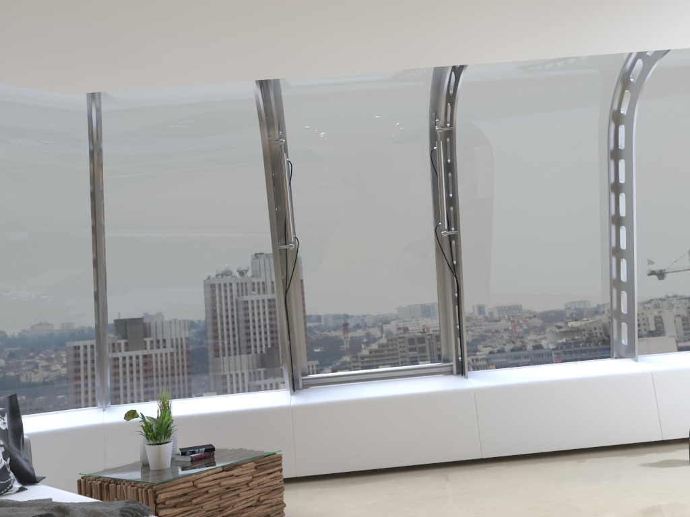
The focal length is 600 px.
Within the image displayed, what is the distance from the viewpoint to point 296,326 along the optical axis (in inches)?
205

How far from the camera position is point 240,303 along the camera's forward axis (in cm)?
538

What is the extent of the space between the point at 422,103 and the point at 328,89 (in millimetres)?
821

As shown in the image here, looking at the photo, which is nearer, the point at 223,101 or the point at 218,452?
the point at 218,452

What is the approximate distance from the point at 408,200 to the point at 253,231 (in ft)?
4.61

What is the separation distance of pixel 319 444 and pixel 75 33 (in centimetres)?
347

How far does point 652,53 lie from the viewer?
4.89m

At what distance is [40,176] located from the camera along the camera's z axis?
16.2 ft

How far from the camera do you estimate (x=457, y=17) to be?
3.49 meters

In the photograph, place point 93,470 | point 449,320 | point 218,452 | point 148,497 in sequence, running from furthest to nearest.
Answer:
point 449,320 → point 218,452 → point 93,470 → point 148,497

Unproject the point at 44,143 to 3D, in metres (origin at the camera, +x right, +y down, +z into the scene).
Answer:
(-2.44, -0.94, 4.86)

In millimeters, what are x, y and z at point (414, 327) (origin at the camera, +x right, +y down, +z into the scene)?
(635, 635, 5493)

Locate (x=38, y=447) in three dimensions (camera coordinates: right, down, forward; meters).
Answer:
(-2.38, 1.47, 4.63)

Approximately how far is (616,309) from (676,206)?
1.09m

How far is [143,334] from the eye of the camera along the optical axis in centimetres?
537

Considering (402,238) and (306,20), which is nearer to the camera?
(306,20)

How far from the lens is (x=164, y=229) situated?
17.3ft

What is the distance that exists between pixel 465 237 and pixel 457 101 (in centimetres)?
125

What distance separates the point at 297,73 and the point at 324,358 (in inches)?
103

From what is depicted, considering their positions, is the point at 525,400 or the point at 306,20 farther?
the point at 525,400

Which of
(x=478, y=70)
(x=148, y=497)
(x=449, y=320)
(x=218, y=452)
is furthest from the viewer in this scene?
(x=449, y=320)

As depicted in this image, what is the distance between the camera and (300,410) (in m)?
4.97

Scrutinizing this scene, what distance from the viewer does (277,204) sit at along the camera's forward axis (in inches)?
206
